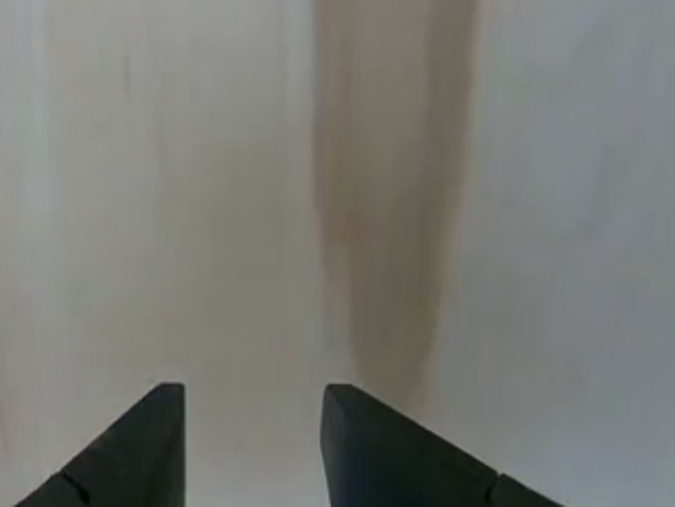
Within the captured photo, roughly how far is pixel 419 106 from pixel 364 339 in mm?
44

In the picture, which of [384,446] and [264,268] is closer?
[384,446]

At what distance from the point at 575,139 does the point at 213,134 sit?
2.62 inches

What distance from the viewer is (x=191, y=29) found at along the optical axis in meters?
0.133

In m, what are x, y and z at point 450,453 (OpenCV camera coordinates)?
(0.012, 0.023, 0.083)

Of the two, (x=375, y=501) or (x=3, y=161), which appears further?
(x=3, y=161)

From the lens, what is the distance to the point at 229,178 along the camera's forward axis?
13.4cm

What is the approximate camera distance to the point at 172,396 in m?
0.096

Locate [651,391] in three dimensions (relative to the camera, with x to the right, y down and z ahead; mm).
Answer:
(58, 26, 145)

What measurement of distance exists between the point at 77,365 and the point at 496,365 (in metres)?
0.080

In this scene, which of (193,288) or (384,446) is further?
(193,288)

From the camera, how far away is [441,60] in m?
0.138

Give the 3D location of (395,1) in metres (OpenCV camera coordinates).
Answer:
(0.010, -0.046, 0.137)

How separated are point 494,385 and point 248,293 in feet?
0.163

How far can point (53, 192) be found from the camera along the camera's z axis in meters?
0.130

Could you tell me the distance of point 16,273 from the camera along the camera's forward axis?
0.129 metres

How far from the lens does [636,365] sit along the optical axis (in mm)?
144

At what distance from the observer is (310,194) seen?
0.446 ft

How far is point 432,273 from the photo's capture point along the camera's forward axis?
13.9cm

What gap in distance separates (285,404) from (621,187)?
74mm
